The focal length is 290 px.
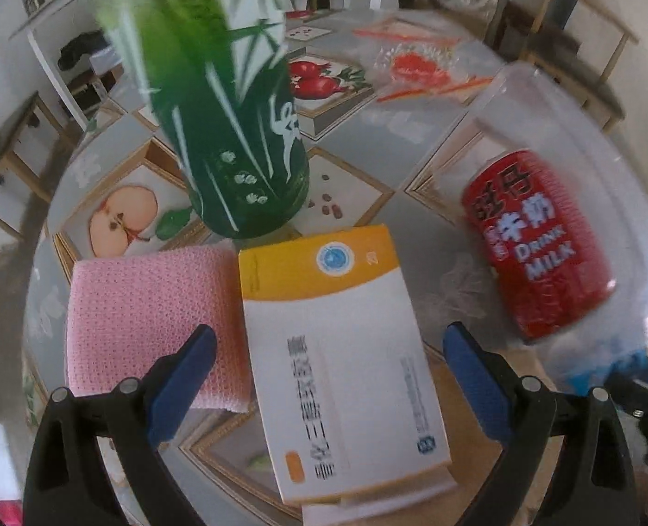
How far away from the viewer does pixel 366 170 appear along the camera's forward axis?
0.608 ft

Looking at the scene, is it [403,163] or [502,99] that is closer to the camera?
[403,163]

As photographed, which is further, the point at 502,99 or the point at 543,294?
the point at 502,99

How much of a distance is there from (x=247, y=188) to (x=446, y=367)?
13.3 cm

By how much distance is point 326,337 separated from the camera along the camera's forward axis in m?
0.11

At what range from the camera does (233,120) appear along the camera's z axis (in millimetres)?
85

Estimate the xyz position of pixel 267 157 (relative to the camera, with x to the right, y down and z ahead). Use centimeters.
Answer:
(-2.3, -4.3, 10.9)

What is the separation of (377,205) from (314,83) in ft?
0.49

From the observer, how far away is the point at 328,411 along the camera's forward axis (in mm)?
98

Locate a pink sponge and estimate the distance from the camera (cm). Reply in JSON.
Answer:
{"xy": [144, 315], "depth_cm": 11.6}

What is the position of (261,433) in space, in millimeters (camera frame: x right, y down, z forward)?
(-32, 87, 123)

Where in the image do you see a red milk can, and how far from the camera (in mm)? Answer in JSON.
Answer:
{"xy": [533, 241], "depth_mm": 101}

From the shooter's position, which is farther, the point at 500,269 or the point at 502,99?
the point at 502,99

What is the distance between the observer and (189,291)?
121 mm

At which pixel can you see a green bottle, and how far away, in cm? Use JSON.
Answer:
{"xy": [237, 139], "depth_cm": 9.4}

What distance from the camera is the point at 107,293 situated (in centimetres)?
12.0

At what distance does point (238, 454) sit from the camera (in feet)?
0.39

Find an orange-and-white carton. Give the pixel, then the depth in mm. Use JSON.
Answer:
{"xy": [339, 362], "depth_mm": 106}

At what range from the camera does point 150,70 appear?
5.9 centimetres

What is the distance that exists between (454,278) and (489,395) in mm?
92

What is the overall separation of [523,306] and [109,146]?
350 millimetres
